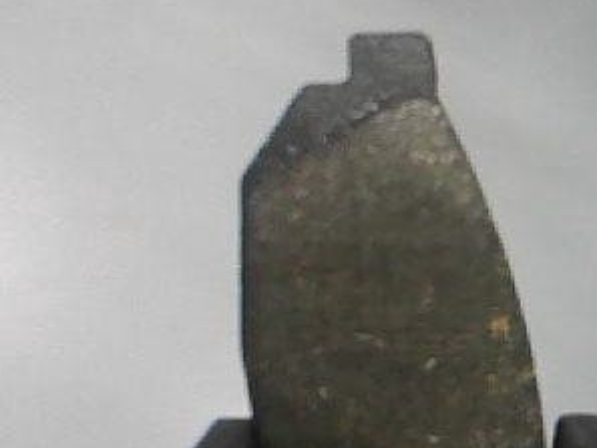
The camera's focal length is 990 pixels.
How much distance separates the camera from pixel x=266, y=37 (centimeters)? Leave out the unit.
196
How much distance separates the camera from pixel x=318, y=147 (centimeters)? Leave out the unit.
12
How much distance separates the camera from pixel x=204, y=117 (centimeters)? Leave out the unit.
178
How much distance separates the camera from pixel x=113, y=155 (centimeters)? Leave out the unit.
170
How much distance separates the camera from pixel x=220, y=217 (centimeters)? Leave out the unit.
159
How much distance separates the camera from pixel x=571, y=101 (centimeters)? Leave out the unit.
185
